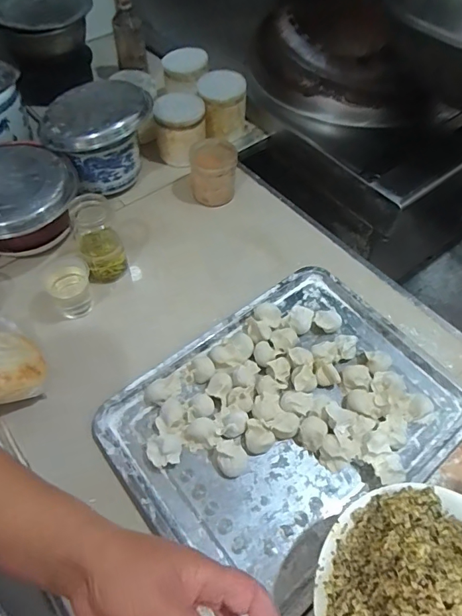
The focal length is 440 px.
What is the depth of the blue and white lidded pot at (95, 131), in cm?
80.2
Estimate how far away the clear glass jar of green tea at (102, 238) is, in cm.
68.4
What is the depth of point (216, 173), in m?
0.770
